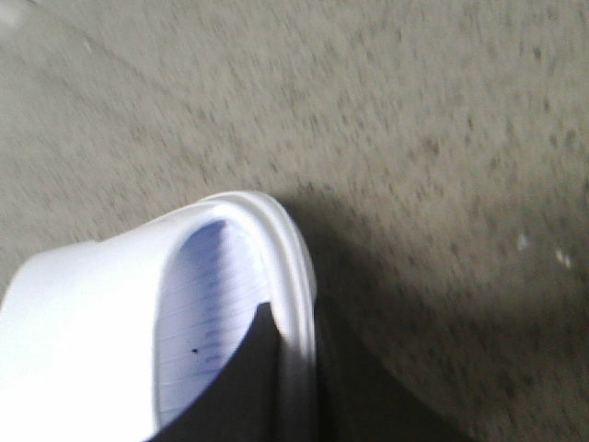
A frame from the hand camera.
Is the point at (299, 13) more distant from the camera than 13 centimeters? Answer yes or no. Yes.
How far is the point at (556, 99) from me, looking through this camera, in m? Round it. 0.14 meters.
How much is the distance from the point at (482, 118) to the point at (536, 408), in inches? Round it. 4 inches.
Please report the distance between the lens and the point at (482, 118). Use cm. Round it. 15 centimeters.
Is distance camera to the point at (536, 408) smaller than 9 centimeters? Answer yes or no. No.
